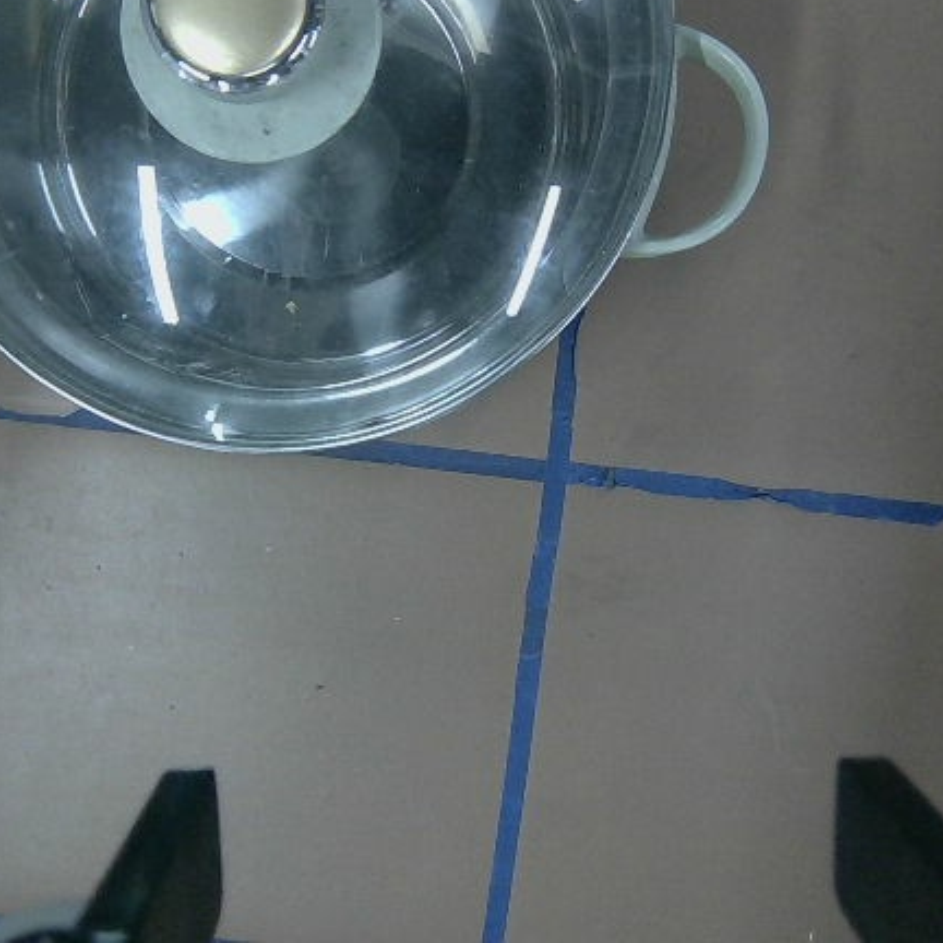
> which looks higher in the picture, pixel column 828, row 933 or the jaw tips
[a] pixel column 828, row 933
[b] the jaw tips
b
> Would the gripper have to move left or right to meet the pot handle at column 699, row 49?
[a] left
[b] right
b
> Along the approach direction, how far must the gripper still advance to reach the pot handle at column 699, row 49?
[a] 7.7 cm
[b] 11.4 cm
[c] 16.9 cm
c
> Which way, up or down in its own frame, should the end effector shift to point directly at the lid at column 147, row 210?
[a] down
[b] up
b
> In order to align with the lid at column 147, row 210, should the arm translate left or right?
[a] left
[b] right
a
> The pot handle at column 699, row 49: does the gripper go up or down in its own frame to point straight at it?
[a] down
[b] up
b
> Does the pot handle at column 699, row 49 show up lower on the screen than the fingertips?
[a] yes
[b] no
b
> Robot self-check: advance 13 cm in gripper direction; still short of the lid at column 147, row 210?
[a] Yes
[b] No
a
